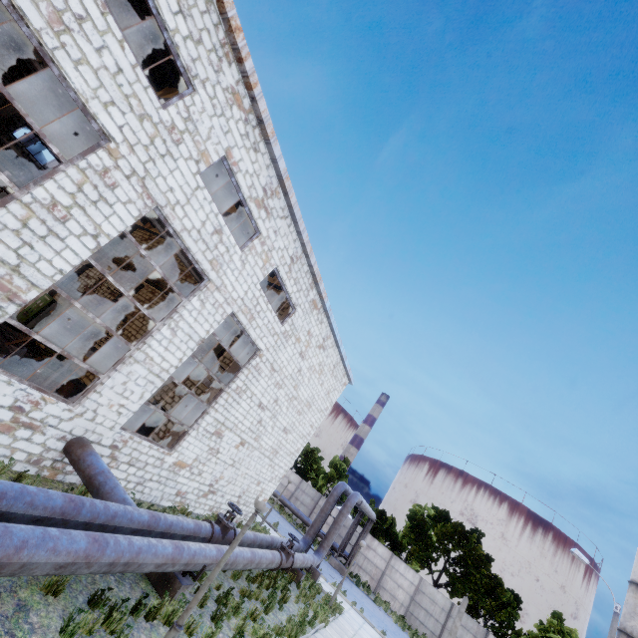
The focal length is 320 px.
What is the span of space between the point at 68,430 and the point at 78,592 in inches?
158

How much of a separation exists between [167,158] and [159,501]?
40.2 ft

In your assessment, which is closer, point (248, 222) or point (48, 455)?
point (48, 455)

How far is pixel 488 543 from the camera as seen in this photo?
76438 millimetres

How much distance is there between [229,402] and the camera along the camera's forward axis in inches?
534

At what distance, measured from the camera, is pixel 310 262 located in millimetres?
14055

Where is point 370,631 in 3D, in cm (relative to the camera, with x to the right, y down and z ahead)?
(288, 1751, 1788)

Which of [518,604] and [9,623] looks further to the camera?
[518,604]

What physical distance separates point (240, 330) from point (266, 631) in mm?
9686

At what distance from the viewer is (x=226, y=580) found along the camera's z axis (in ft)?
35.7

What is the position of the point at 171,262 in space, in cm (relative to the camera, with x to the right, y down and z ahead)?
(-974, -373, 2112)

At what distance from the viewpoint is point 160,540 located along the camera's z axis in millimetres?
6879

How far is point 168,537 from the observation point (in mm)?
8219

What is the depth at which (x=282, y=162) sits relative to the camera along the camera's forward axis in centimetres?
1076

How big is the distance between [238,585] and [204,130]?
14.7 metres

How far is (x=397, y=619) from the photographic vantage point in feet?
80.9

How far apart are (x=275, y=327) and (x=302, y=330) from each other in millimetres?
2144

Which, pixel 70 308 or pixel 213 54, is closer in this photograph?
pixel 213 54

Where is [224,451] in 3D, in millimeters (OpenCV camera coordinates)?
(-4300, 6030, 14562)

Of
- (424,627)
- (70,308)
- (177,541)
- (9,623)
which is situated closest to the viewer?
(9,623)

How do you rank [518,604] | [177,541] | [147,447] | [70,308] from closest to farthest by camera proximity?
[177,541] → [147,447] → [70,308] → [518,604]

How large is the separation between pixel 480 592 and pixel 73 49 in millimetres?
41764

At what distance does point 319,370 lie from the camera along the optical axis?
19078 millimetres
